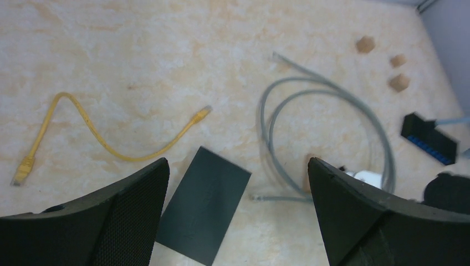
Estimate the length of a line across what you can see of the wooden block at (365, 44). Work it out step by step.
True size ≈ 4.5 cm
Edge pixels: (356, 44), (374, 44)
Apparent size = 374 - 356 = 18 px
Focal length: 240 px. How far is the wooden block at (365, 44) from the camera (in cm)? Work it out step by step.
Depth = focal length * true size / apparent size = 240 * 4.5 / 18 = 60.0 cm
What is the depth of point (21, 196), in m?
0.33
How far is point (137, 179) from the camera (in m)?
0.10
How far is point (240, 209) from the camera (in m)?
0.41
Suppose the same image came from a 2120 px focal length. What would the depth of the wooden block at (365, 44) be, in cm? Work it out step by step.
Depth = focal length * true size / apparent size = 2120 * 4.5 / 18 = 530.0 cm
